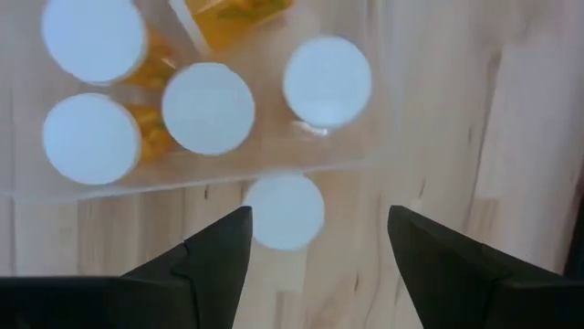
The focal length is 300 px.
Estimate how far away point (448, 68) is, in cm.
22.3
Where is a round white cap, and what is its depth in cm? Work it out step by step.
Pixel: (327, 74)
Opposite edges: (328, 37), (328, 127)
Apparent span = 127 - 37 = 90 px
Real span ~ 4.5 cm
Distance from the camera = focal length * real span / apparent span = 300 * 4.5 / 90 = 15.0 cm
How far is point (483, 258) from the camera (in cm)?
6.5
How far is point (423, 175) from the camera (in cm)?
23.5
